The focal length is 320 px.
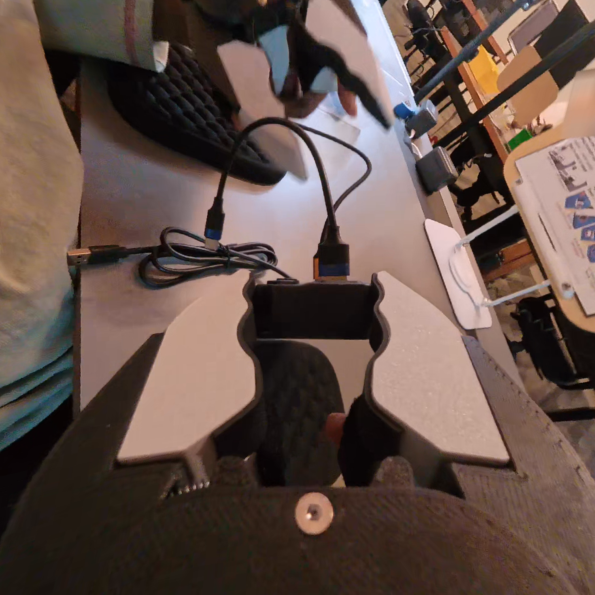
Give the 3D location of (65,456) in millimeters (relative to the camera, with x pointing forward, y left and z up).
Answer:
(64, 44, -30)

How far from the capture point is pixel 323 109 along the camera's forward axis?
1.673 feet

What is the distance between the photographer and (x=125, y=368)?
0.272 ft

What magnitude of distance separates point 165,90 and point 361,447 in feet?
1.105

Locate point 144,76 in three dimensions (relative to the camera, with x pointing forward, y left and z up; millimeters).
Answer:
(283, 132, 193)

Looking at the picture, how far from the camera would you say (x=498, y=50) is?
6.966ft

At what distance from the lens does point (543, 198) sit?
19.63 inches

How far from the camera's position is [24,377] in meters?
0.221

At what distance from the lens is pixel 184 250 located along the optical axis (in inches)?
10.13

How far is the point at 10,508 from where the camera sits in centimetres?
23.7

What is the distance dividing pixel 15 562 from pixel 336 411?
257 millimetres

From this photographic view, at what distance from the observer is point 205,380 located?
0.078 metres

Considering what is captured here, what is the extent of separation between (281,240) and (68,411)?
242 millimetres

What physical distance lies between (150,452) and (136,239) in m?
0.221

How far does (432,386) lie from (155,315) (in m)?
0.213

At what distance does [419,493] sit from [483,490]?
0.014m

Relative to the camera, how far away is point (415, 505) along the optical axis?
0.051 metres

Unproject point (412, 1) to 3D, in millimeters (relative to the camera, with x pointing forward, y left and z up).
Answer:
(2597, -971, 2486)
